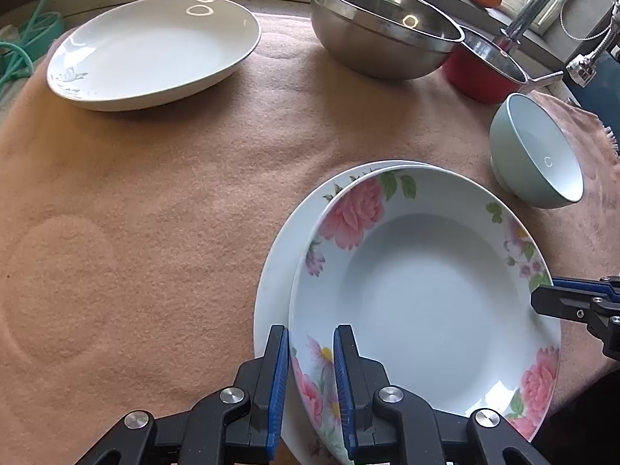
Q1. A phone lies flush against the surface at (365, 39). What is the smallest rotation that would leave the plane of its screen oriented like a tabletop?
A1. 78 deg.

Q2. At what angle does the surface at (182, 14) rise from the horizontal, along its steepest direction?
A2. 43 deg.

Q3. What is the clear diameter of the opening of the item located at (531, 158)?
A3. 10 cm.

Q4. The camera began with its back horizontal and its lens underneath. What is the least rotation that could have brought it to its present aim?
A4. 28 deg.

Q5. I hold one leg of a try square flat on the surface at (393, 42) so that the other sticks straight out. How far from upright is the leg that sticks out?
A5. 84 deg.

